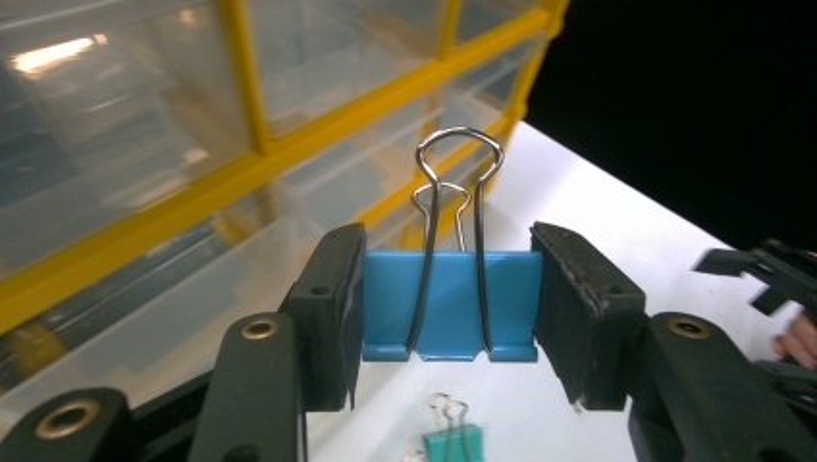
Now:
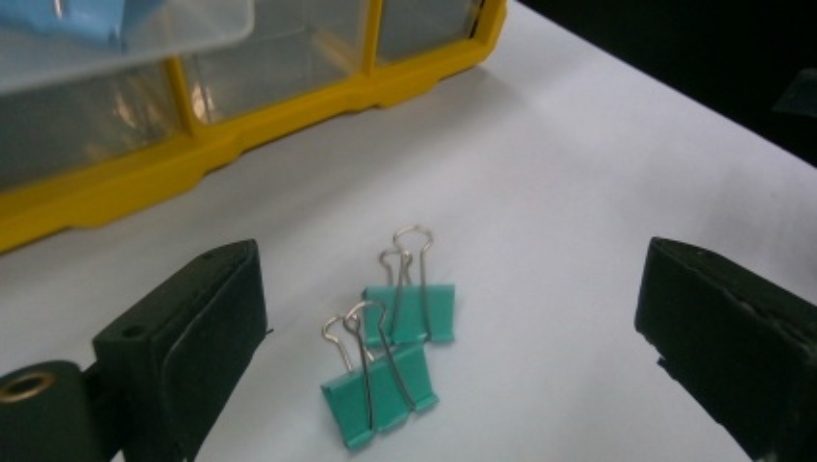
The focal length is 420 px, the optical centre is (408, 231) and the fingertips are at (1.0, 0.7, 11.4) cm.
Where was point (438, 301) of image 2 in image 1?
[473, 443]
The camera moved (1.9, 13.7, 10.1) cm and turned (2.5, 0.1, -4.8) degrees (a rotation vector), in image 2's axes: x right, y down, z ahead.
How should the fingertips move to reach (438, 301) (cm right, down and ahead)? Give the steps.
In image 1: (473, 443)
Lens distortion: small
Without the rotation = (473, 443) rotated by (-2.5, -0.1, 4.8) degrees = (455, 471)
Disparity in y = 471 - 301 = 170 px
Pixels from centre = 471 - 231 = 240 px
Depth = (focal length * move down - pixels from centre * move ahead) / disparity = (420 * 13.7 - 240 * 10.1) / 170 = (5754 - 2424) / 170 = 3330 / 170 = 19.6 cm
Right of the camera = (x - centre x) * depth / focal length = (438 - 408) * 19.6 / 420 = 1.4 cm
Down from the camera = (y - centre y) * depth / focal length = (301 - 231) * 19.6 / 420 = 3.3 cm
Offset = (right, down, depth) - fingertips = (1.4, 3.3, 19.6) - (1.0, 0.7, 11.4) = (0.4, 2.6, 8.2) cm
Is that point where the fingertips would close? no
